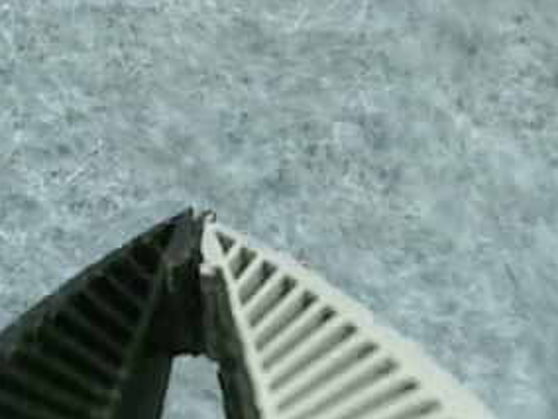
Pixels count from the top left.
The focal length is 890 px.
**the depth at the spot at 334,142? No need to be exact. Write numbers in words.**
fifteen centimetres

**Compute the depth of the spot at 333,44 in camera coordinates. No need to be exact. Write numbers in words.**
fifteen centimetres

**i need the depth for the spot at 309,160
No need to be exact. Write numbers in words.**
fifteen centimetres

